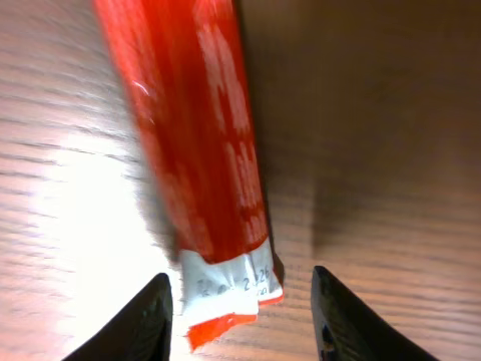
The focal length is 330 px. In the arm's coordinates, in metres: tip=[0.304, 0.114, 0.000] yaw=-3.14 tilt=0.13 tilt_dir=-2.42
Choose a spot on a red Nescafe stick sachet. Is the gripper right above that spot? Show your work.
Red Nescafe stick sachet: pixel (172, 36)
Spot straight below the gripper: (232, 298)
Gap right in the image ≈ -0.013 m
Gap up in the image ≈ 0.070 m
Image right, in the arm's axes = (cos(yaw), sin(yaw)) = (cos(-3.14), sin(-3.14)) = (-1.000, -0.002)
Image up, in the arm's axes = (-sin(yaw), cos(yaw)) = (0.002, -1.000)
Move = gap right · image right + gap up · image up = -0.013 · (-1.000, -0.002) + 0.070 · (0.002, -1.000) = (0.013, -0.070) m
Goal = tip + move = (0.304, 0.114) + (0.013, -0.070) = (0.317, 0.044) m
Distance to move = √(0.013² + (-0.070)²) = 0.071 m
Lined up (within 0.02 m)? 0.071 ≥ 0.02, so no
